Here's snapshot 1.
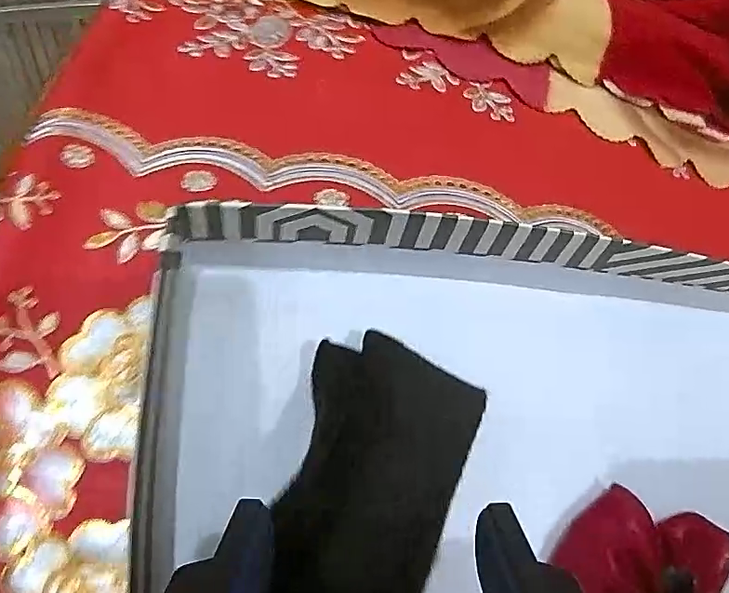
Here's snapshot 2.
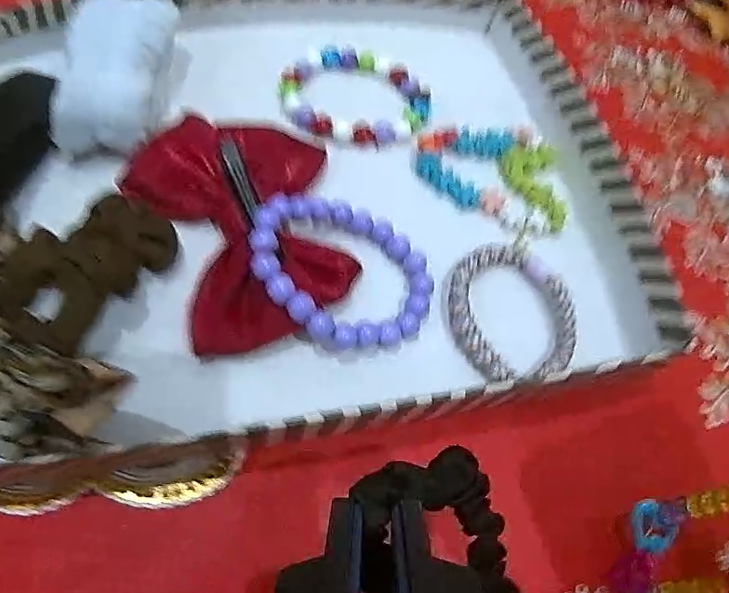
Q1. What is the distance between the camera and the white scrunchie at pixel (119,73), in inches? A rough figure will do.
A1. I'd estimate 8 in.

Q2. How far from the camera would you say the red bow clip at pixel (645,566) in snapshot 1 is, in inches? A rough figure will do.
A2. Its depth is about 6 in.

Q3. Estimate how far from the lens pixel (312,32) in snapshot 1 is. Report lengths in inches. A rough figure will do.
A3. Maybe 10 in.

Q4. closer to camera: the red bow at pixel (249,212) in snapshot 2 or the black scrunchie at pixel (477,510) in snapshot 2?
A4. The black scrunchie is nearer.

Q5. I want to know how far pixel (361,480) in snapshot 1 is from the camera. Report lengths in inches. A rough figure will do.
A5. About 5 in.

